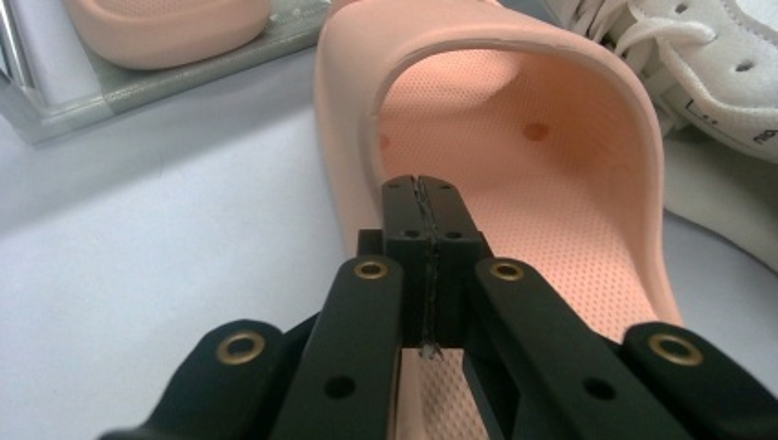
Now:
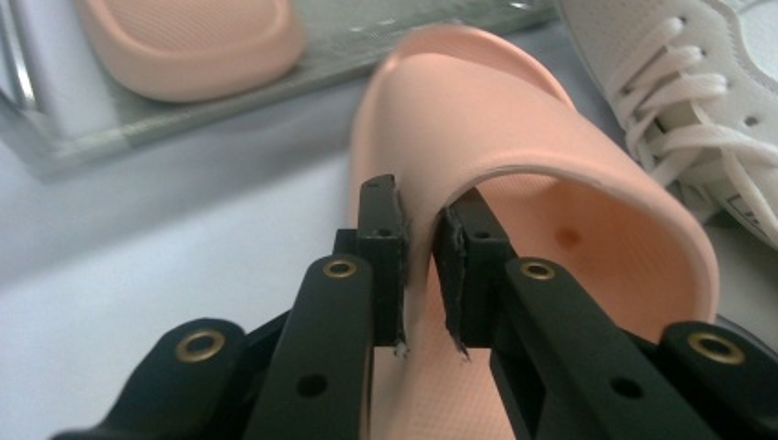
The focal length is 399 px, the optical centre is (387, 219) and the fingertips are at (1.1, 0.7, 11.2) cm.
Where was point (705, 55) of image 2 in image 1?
out of view
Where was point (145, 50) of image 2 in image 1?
[118, 18]
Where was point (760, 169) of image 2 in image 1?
[692, 50]
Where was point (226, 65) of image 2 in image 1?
[193, 27]
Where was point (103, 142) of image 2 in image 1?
[88, 108]
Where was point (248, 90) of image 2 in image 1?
[219, 55]
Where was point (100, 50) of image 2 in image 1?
[79, 27]
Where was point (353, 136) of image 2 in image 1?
[314, 88]
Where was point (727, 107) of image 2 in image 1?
[660, 2]
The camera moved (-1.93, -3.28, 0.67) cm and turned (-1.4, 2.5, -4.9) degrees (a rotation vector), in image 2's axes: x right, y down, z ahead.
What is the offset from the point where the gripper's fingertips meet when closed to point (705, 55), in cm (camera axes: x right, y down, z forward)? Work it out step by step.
Match in image 1: out of view, so can't triangulate
Estimated depth ≈ 13.9 cm
Right of the camera = (x - centre x) * depth / focal length = (705 - 387) * 13.9 / 399 = 11.1 cm
Down from the camera = (y - centre y) * depth / focal length = (55 - 219) * 13.9 / 399 = -5.7 cm
Offset = (right, down, depth) - fingertips = (11.1, -5.7, 13.9) - (1.1, 0.7, 11.2) = (10.0, -6.4, 2.7) cm
Between the fingers? no
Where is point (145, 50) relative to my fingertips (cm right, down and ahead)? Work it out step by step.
Match in image 1: (118, 18)
Lens distortion: small
Corrected for the turn = (118, 18) rotated by (1.4, -2.5, 4.9) degrees = (108, -25)
Shift in y = -25 - 50 = -75 px
Pixels from centre = -25 - 219 = -244 px
Depth = (focal length * move down - pixels from centre * move ahead) / shift = (399 * (-3.28) - (-244) * 0.67) / (-75) = (-1308.72 - (-163.48)) / (-75) = -1145.24 / (-75) = 15.3 cm
Right of the camera ≈ -9.4 cm
Down from the camera ≈ -6.6 cm
Offset = (right, down, depth) - fingertips = (-9.4, -6.6, 15.3) - (1.1, 0.7, 11.2) = (-10.5, -7.3, 4.1) cm
Between the fingers? no
